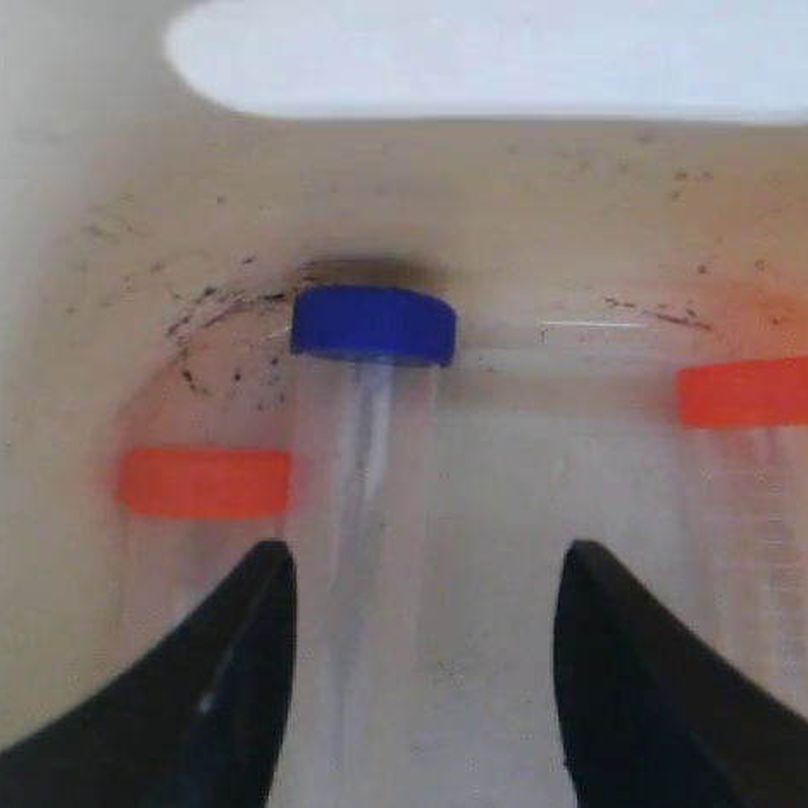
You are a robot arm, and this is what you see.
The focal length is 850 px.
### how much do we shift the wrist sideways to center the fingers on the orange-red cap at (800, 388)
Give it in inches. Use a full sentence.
The side offset from the fingertips to the orange-red cap at (800, 388) works out to 2.9 in right.

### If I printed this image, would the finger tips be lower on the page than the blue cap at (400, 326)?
Yes.

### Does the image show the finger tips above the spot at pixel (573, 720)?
Yes.

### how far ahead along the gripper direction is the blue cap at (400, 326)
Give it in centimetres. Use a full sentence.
Along where the gripper points, the separation between its tips and the blue cap at (400, 326) is 5.7 cm.

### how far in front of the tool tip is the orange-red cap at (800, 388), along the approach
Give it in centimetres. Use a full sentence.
Along the gripper's pointing direction, the orange-red cap at (800, 388) lies ahead of the fingertips by 5.5 cm.

